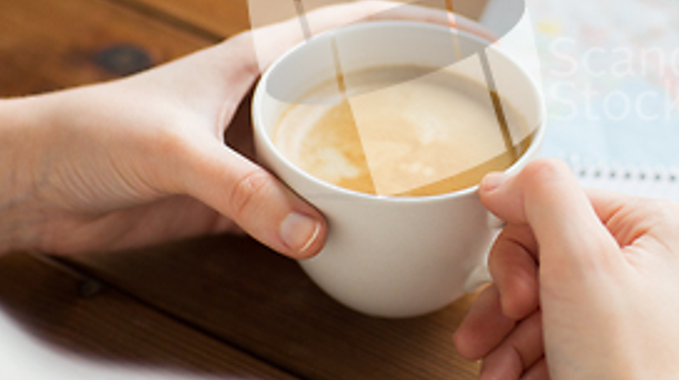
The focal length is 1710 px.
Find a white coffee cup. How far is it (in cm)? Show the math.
Pixel: (394, 227)
Opposite edges: (384, 23), (406, 316)
Size in the image = √((406 - 384)² + (316 - 23)²) = 294 px
Real size ≈ 9.6 cm
Depth = focal length × real size / size in the image = 1710 × 9.6 / 294 = 55.8 cm
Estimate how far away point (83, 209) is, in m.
0.597
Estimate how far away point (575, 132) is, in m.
0.665
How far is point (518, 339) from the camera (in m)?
0.559
